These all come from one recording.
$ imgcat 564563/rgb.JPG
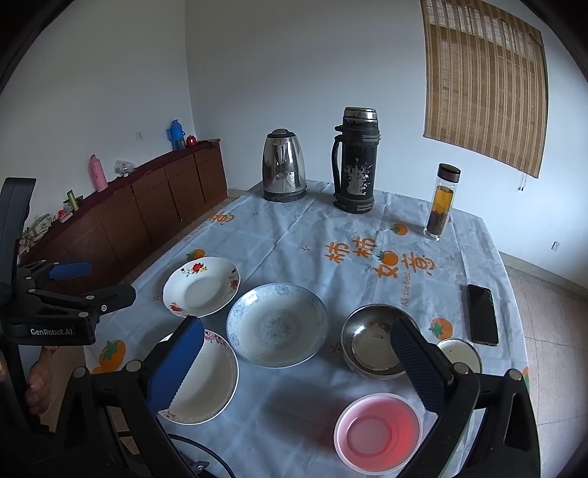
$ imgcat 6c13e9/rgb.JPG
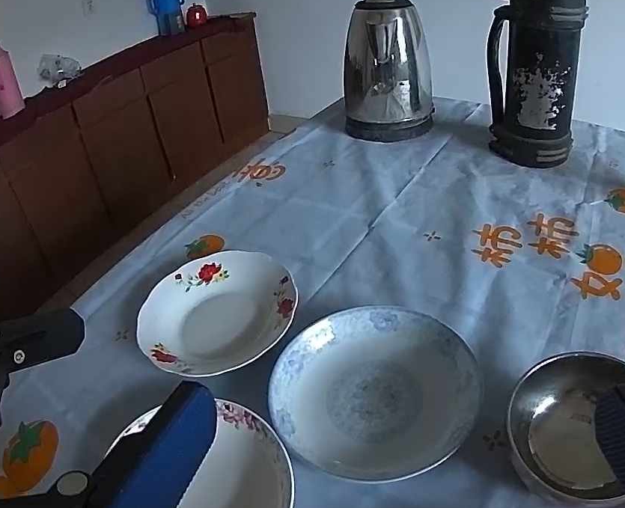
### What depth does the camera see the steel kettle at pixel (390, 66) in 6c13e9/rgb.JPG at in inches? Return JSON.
{"estimate_in": 27.6}

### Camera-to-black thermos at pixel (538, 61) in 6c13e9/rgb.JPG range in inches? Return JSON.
{"estimate_in": 21.2}

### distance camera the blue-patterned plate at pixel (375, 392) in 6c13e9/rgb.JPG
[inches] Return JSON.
{"estimate_in": 15.2}

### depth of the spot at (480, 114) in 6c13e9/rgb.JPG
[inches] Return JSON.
{"estimate_in": 32.2}

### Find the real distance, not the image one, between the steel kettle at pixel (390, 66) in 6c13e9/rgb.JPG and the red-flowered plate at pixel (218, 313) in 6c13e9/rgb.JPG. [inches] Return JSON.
{"estimate_in": 18.9}

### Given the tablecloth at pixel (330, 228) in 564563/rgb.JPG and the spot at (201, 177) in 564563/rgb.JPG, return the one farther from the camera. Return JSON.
{"estimate": "spot at (201, 177) in 564563/rgb.JPG"}

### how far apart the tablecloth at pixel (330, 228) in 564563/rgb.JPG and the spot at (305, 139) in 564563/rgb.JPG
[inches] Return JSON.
{"estimate_in": 64.5}

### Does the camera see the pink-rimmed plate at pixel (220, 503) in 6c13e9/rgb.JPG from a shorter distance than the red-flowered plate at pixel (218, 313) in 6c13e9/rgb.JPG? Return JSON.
{"estimate": true}

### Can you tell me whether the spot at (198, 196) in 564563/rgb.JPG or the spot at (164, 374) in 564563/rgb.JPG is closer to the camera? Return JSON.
{"estimate": "spot at (164, 374) in 564563/rgb.JPG"}

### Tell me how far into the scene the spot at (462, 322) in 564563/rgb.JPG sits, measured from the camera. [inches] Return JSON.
{"estimate_in": 14.1}

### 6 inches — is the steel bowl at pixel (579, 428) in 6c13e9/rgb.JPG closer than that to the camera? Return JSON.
{"estimate": false}

